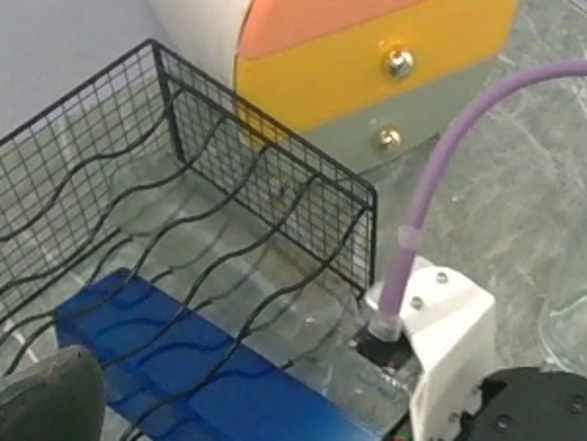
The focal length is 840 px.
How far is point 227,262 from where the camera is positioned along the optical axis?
647 millimetres

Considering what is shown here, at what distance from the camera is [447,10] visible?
58.1cm

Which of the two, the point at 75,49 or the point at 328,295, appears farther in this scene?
the point at 75,49

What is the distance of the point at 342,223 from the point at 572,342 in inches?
7.99

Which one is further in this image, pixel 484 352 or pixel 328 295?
pixel 328 295

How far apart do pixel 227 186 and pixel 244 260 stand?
0.064 m

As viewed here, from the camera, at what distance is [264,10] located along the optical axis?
51.2 centimetres

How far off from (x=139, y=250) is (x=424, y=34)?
0.268 metres

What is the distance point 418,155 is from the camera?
0.715 meters

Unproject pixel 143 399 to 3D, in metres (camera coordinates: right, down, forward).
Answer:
(-0.089, 0.108, 0.517)

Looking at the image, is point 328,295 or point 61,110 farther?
point 61,110

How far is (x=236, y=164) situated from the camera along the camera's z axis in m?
0.635

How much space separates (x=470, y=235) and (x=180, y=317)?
0.251 meters

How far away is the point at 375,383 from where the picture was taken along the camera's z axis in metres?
0.583

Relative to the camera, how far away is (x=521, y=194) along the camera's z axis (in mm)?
686

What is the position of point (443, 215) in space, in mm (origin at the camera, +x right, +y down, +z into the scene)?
(123, -4, 674)

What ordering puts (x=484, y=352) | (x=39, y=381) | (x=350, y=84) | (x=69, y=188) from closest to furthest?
(x=39, y=381) < (x=484, y=352) < (x=350, y=84) < (x=69, y=188)

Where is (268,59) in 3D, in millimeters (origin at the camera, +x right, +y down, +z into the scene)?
(-14, -100, 539)

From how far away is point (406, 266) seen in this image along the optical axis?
0.325 m

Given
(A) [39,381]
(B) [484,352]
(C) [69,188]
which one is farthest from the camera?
(C) [69,188]

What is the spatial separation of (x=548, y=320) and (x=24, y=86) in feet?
1.482

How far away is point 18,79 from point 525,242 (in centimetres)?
42.4

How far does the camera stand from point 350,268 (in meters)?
0.635
